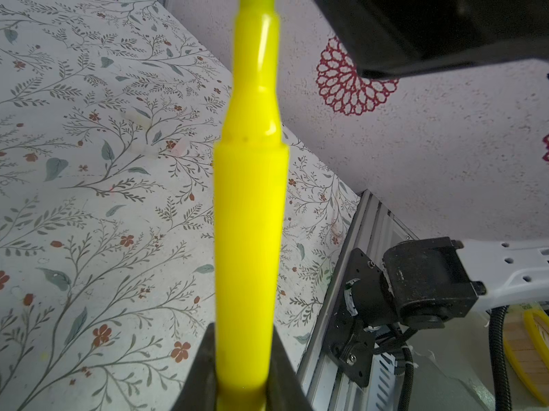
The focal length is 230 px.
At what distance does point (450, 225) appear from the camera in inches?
22.73

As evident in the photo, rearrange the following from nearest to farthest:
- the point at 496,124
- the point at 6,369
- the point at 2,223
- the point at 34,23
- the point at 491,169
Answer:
the point at 6,369
the point at 2,223
the point at 34,23
the point at 496,124
the point at 491,169

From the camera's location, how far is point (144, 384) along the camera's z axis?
0.19 metres

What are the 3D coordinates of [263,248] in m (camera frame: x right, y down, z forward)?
(-0.003, 0.010, 0.054)

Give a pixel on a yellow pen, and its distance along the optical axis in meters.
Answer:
(248, 221), 0.051 meters

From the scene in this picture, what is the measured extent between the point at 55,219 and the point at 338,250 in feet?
1.34

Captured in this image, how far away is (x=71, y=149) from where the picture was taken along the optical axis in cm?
25.1

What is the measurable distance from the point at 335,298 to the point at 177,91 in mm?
436

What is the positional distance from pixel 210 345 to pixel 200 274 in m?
0.21

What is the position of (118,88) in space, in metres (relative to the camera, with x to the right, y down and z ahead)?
(-0.251, -0.177, 0.339)

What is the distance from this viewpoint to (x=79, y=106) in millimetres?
285

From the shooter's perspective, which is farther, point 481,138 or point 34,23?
point 481,138

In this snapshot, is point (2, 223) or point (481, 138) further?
point (481, 138)

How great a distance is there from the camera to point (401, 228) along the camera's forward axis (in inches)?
23.79

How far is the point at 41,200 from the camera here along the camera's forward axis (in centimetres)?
21.0

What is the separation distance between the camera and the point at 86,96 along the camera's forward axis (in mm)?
299

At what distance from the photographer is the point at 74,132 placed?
0.27 metres

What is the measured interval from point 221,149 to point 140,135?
0.34 metres
